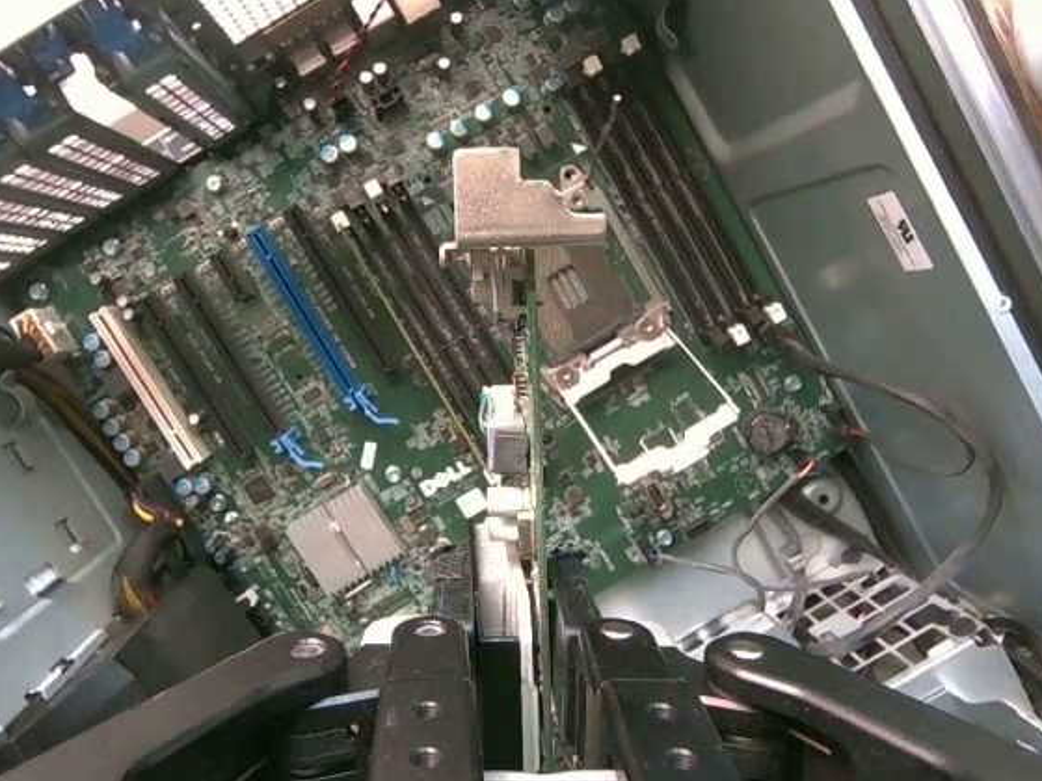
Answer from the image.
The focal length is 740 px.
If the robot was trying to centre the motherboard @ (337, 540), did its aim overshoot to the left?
no
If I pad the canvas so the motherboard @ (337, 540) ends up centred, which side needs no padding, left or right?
right
